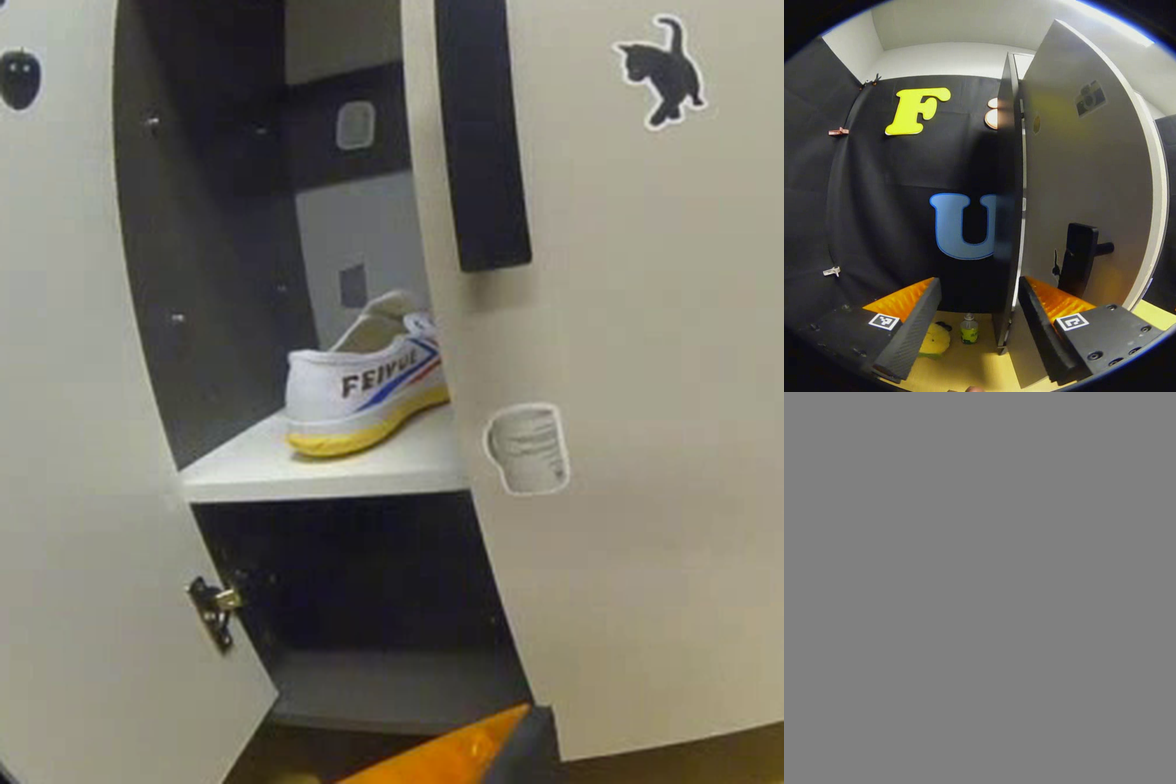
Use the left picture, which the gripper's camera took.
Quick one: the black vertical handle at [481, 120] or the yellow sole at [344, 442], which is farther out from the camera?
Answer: The yellow sole.
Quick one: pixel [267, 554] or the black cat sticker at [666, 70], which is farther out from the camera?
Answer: Pixel [267, 554].
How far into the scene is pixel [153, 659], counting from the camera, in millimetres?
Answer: 436 millimetres.
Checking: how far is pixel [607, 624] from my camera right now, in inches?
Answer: 15.5 inches.
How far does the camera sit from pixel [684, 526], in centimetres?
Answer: 36.9 centimetres.
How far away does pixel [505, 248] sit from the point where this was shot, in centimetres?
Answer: 31.8 centimetres.
